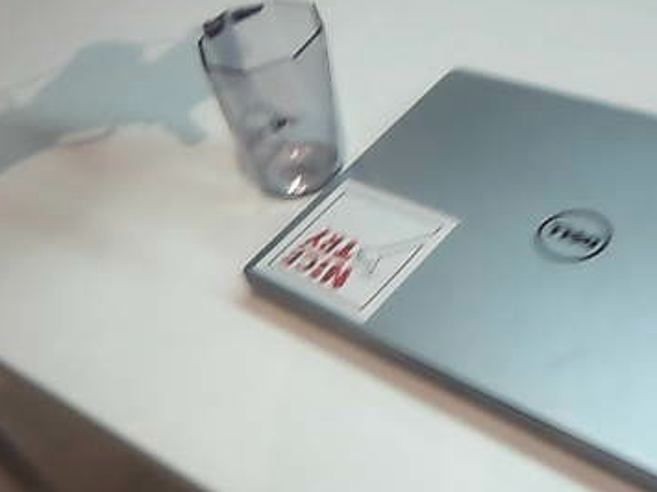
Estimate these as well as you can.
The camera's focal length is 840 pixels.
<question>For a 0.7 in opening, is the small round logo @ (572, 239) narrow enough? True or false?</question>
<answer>false</answer>
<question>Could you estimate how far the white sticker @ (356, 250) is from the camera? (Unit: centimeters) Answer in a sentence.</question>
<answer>The white sticker @ (356, 250) sits 50.2 cm from the camera.</answer>
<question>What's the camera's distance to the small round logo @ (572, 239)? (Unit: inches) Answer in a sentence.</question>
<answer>The distance from the camera to the small round logo @ (572, 239) is 18.5 in.</answer>
